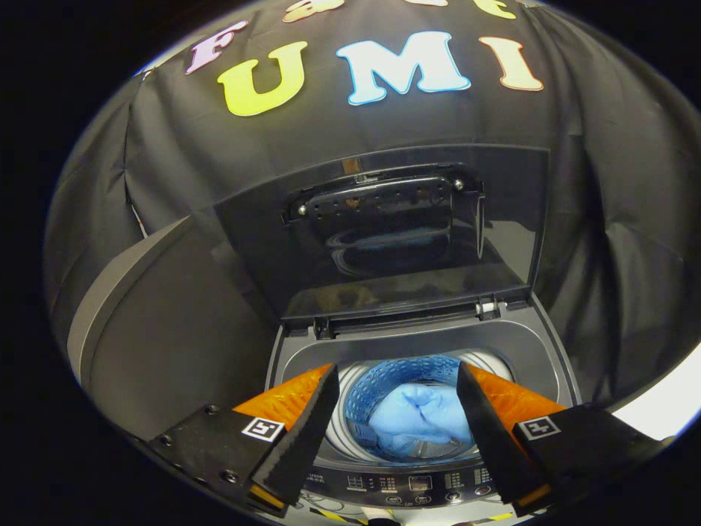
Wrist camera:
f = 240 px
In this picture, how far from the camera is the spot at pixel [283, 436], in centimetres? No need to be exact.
7 cm
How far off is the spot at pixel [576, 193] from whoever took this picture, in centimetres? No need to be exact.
57 cm
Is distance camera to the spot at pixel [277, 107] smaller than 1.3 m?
yes
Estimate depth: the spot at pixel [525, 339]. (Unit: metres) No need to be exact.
0.21 m
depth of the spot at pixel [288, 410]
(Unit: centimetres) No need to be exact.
9 cm
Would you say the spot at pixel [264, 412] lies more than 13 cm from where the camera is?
no
